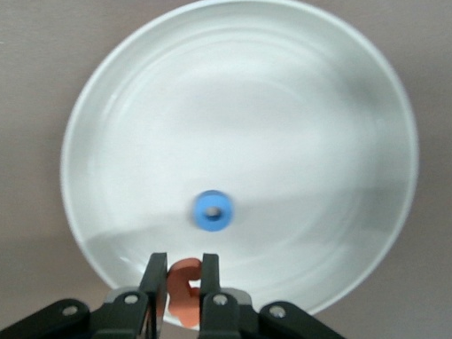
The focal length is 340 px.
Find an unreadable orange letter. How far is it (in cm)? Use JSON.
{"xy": [183, 295], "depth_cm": 14.7}
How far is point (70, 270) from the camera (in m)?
0.228
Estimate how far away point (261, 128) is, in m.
0.206
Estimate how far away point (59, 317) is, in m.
0.106
